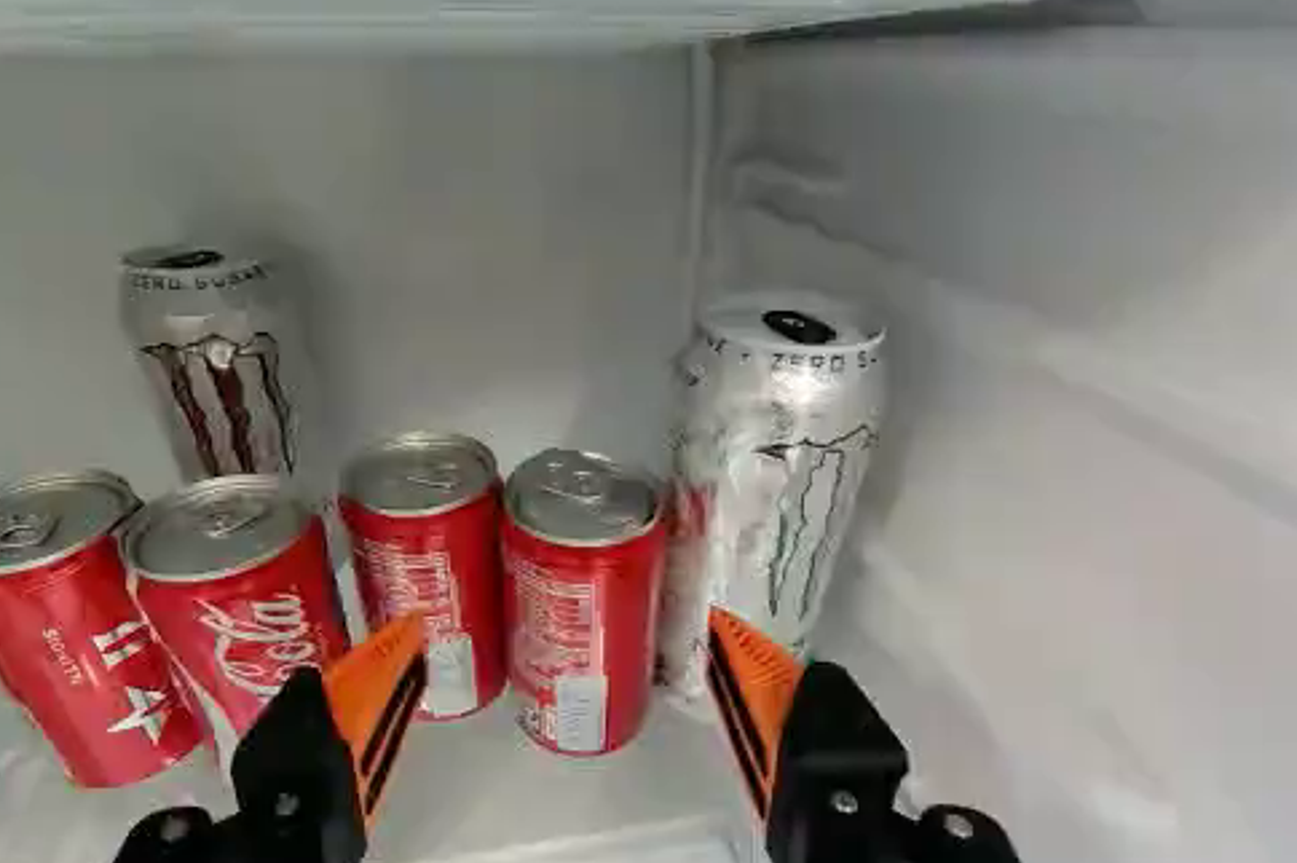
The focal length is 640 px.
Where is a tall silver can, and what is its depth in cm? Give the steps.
Pixel: (783, 373)
Edges: (674, 491), (854, 504)
Span in pixels = √((854 − 674)² + (504 − 491)²) = 180 px
Real span ≈ 5.5 cm
Depth = focal length × real span ÷ span in pixels = 640 × 5.5 ÷ 180 = 19.6 cm
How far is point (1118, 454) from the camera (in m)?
0.144
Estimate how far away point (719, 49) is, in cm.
28.5
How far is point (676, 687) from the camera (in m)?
0.255
